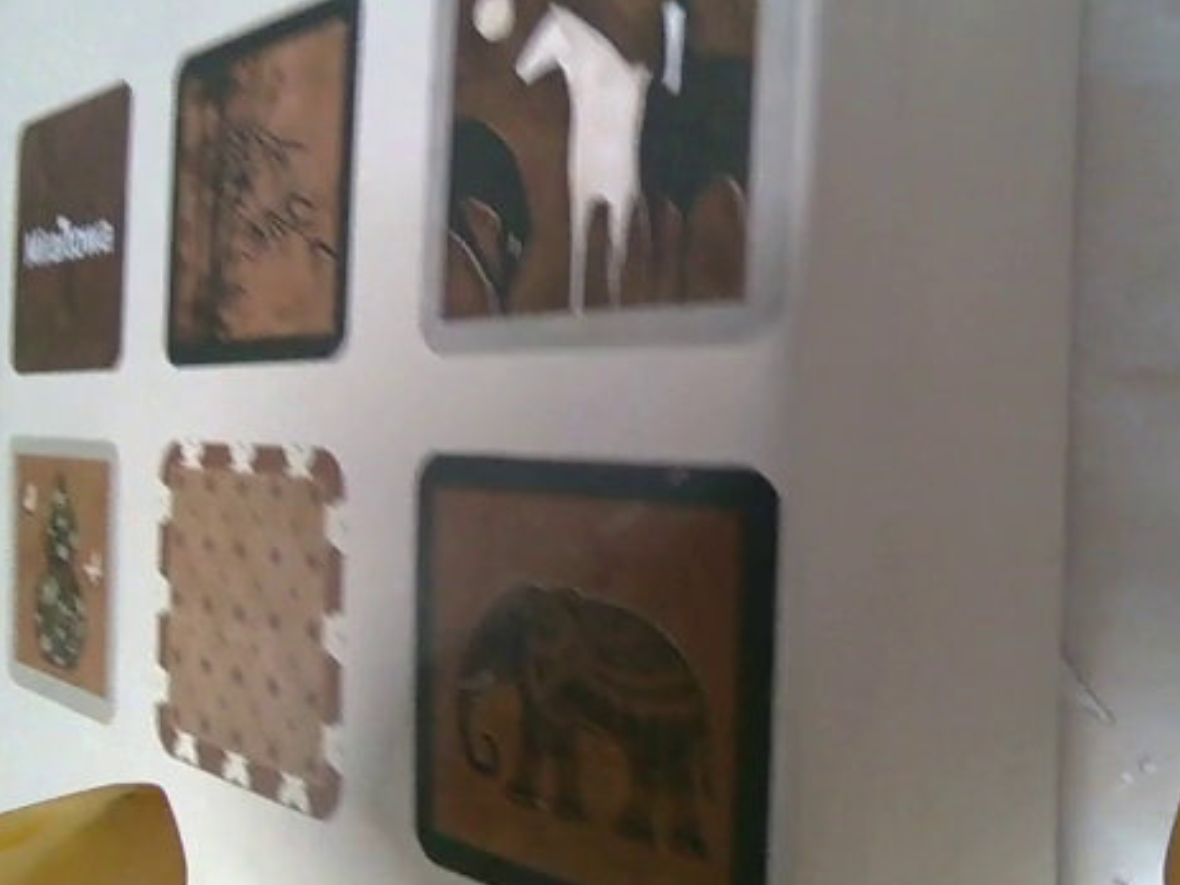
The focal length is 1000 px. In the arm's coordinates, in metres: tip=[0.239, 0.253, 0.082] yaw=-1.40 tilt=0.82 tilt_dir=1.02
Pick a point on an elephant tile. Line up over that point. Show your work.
Elephant tile: pixel (593, 700)
Going straight down, the gripper lands at: (676, 833)
Error right in the picture: about 0.003 m
Error up in the picture: about 0.015 m
Picture right, in the arm's axes = (cos(yaw), sin(yaw)) = (cos(-1.40), sin(-1.40)) = (0.170, -0.985)
Picture up, in the arm's axes = (-sin(yaw), cos(yaw)) = (0.985, 0.170)
Move = error right * picture right + error up * picture up = 0.003 * (0.170, -0.985) + 0.015 * (0.985, 0.170) = (0.015, 0.000) m
Target = tip + move = (0.239, 0.253) + (0.015, 0.000) = (0.254, 0.253) m
Distance to move = sqrt(0.015^2 + 0.000^2) = 0.015 m
Lined up before moving (within 0.02 m)? 0.015 < 0.02, so yes
